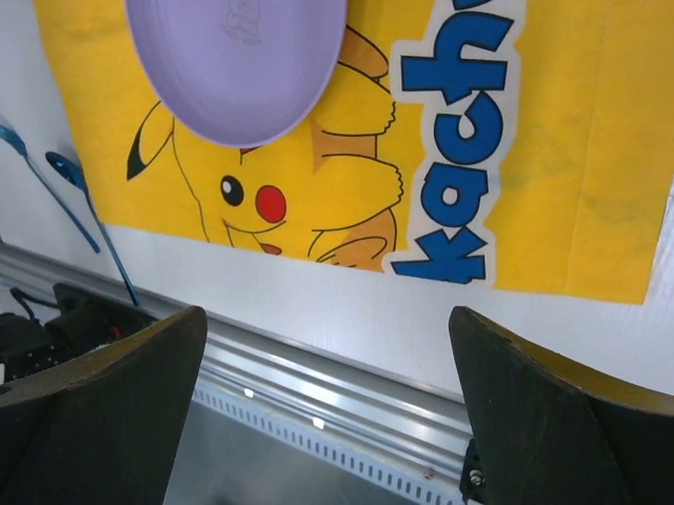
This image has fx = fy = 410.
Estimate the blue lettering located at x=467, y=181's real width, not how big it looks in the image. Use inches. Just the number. 1.6
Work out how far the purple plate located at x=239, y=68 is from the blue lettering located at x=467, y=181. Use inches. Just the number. 7.8
